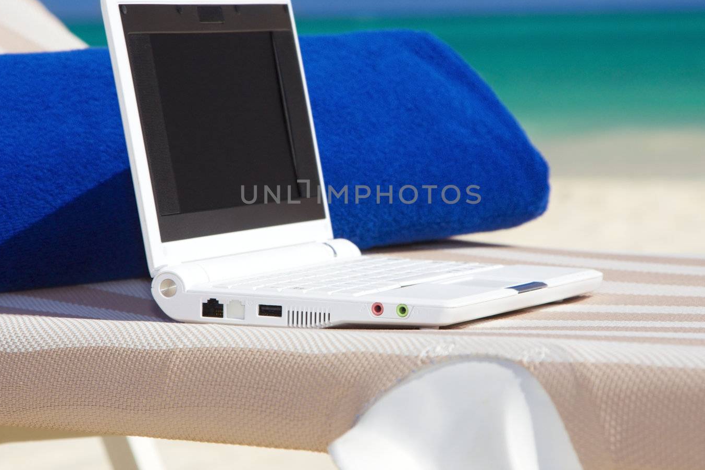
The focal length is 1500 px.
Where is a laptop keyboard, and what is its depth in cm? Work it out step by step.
Pixel: (356, 276)
Endpoints: (215, 286), (496, 267)
Size in pixels = √((496 − 215)² + (286 − 267)²) = 282 px
Actual size ≈ 14.4 cm
Depth = focal length × actual size / size in pixels = 1500 × 14.4 / 282 = 76.6 cm
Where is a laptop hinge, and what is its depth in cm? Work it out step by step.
Pixel: (259, 261)
Endpoints: (156, 278), (356, 247)
Size in pixels = √((356 − 156)² + (278 − 247)²) = 202 px
Actual size ≈ 10.7 cm
Depth = focal length × actual size / size in pixels = 1500 × 10.7 / 202 = 79.5 cm
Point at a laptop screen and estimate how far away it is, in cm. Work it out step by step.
Pixel: (221, 116)
Endpoints: (190, 7), (255, 226)
Size in pixels = √((255 − 190)² + (226 − 7)²) = 228 px
Actual size ≈ 12.6 cm
Depth = focal length × actual size / size in pixels = 1500 × 12.6 / 228 = 82.9 cm
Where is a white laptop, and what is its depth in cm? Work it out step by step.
Pixel: (264, 181)
Endpoints: (101, 5), (431, 326)
Size in pixels = √((431 − 101)² + (326 − 5)²) = 460 px
Actual size ≈ 24.4 cm
Depth = focal length × actual size / size in pixels = 1500 × 24.4 / 460 = 79.6 cm
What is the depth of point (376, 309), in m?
0.698
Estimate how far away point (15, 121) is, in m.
0.837
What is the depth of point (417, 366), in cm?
64.4
